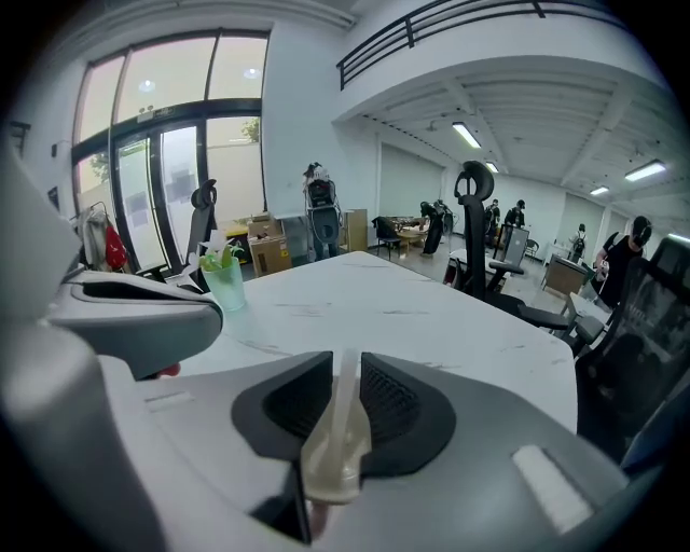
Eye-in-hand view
Prompt: depth check: the surface at 350,206 beyond the surface at 243,199?
Response: Yes

Prompt: depth check: the surface at 356,146 beyond the surface at 375,193?
Response: No

Prompt: depth check: the surface at 292,250 beyond the surface at 409,142?
Response: No

Prompt: Need depth of the surface at 340,201 from the camera. Answer in meters.
Response: 3.01

Prompt: If you stretched a string from the surface at 340,201 straight to the surface at 350,206, how long would it be (meters)?
Response: 0.28

Prompt: How far is the surface at 292,250 away from the surface at 375,193 (meters)?
Response: 2.24

